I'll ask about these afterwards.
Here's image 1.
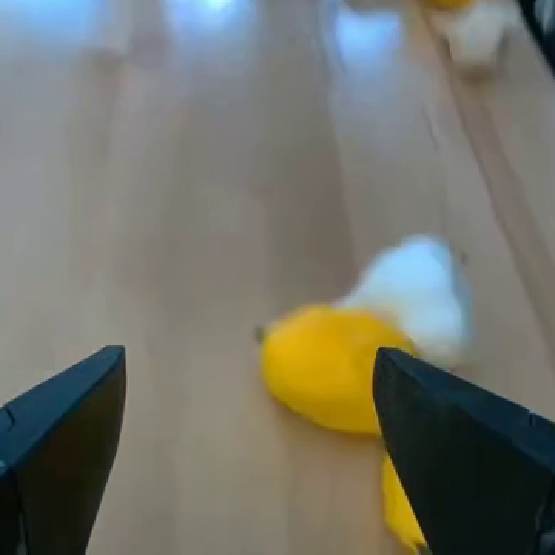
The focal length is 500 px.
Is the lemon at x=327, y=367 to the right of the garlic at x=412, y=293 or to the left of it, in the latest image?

Left.

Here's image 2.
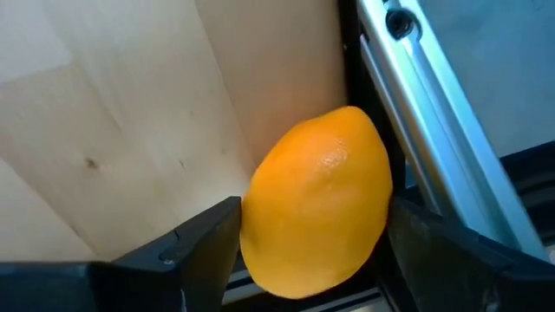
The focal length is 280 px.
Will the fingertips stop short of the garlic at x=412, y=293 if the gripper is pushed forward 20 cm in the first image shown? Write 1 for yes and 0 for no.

0

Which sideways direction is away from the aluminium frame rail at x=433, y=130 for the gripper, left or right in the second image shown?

Left.

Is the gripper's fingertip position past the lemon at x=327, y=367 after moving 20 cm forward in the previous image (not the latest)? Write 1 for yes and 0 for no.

1

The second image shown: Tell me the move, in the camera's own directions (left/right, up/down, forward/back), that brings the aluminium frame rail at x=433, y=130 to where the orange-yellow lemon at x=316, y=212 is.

3.6 cm left, then 2.7 cm down, then 0.6 cm forward.

